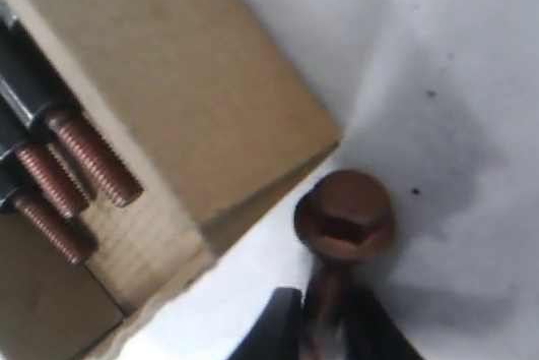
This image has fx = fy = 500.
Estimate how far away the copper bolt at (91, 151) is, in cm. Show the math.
Physical size ≈ 3.3 cm
Edge pixels: (57, 110), (132, 201)
Size in the image = √((132 − 57)² + (201 − 110)²) = 118 px
Depth = focal length × physical size / size in the image = 500 × 3.3 / 118 = 14.0 cm
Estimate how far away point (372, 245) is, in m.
0.099
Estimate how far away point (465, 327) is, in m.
0.107
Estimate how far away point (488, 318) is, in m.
0.102
